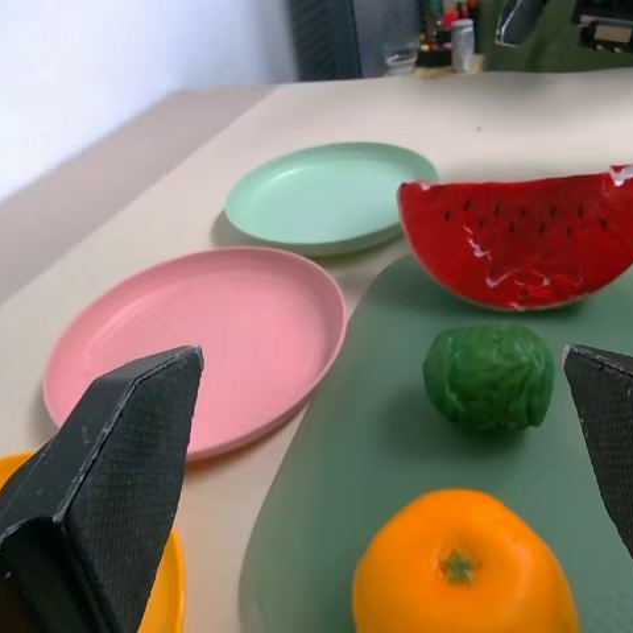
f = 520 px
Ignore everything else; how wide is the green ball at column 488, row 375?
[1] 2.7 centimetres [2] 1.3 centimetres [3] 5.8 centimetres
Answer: [3] 5.8 centimetres
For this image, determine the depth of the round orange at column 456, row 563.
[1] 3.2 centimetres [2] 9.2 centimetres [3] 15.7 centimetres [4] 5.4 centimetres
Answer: [3] 15.7 centimetres
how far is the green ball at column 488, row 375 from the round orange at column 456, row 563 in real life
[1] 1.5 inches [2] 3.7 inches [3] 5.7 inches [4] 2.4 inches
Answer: [2] 3.7 inches
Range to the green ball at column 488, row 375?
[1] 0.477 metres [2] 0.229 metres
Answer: [2] 0.229 metres
